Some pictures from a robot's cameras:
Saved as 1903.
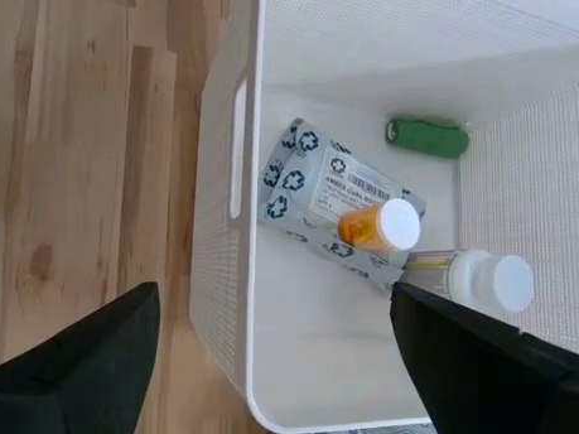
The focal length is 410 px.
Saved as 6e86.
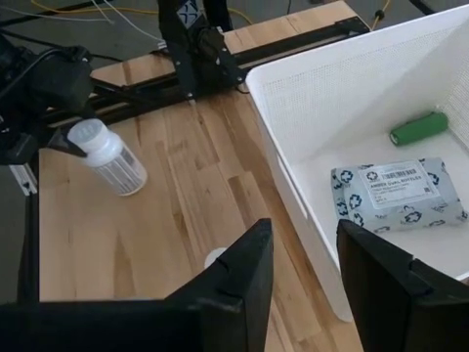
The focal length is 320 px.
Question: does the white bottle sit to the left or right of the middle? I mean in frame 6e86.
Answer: Left

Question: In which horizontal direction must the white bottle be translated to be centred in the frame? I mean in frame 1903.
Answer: Left

